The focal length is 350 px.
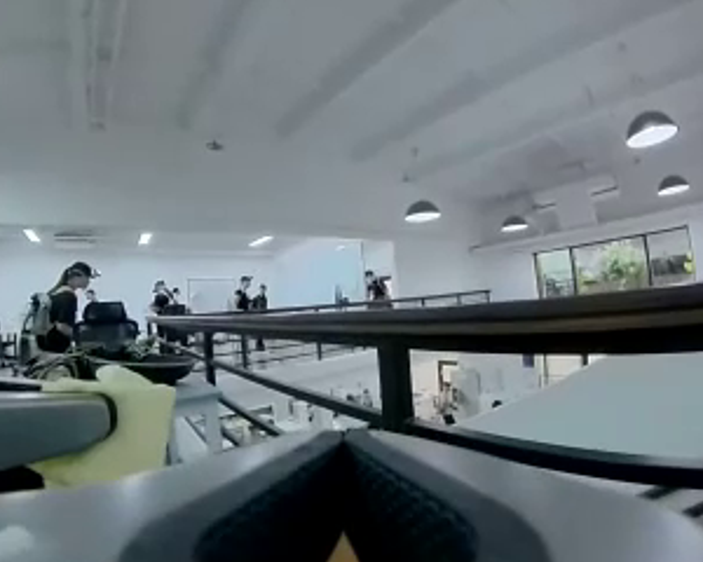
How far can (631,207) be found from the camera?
5132 millimetres

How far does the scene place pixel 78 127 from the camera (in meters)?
3.561

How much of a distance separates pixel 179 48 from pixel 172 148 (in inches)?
62.92

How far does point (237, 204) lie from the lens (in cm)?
471.9

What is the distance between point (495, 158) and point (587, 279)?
2.909 m

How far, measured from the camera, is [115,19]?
7.142 ft

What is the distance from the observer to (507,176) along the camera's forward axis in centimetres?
603.3

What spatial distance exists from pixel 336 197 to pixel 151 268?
10.419 ft

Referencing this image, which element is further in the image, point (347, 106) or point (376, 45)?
point (347, 106)

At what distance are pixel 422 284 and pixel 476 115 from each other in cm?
293.8

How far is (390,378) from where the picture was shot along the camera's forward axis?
28.33 inches

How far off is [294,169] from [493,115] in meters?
2.966

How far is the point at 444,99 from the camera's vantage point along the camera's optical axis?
4.264 m

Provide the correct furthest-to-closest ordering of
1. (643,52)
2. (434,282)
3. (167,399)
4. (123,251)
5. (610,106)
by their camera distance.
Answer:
1. (434,282)
2. (123,251)
3. (610,106)
4. (643,52)
5. (167,399)

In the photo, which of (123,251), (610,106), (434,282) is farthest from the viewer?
(434,282)

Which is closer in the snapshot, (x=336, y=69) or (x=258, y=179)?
(x=336, y=69)

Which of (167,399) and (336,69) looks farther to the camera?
(336,69)

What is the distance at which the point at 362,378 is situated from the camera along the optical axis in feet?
17.259

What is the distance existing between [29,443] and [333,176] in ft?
18.055

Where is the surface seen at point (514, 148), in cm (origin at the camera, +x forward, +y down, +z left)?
(507.8, -204.9, -257.3)

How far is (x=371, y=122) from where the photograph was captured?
472.6 cm

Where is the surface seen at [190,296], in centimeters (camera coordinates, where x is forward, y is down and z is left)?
(538.3, 26.5, 256.7)

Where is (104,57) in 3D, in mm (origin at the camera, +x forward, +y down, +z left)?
(2567, -2105, 2354)
